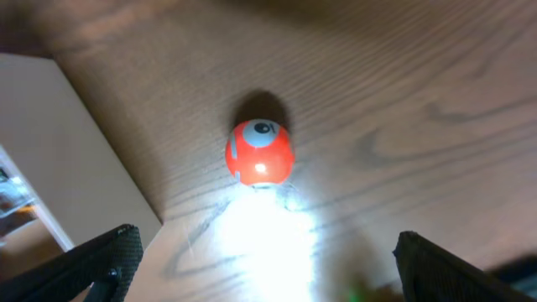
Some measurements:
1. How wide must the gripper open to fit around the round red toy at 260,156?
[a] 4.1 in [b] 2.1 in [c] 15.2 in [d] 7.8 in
[b] 2.1 in
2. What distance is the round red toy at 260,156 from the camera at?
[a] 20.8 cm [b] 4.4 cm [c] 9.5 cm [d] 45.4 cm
[a] 20.8 cm
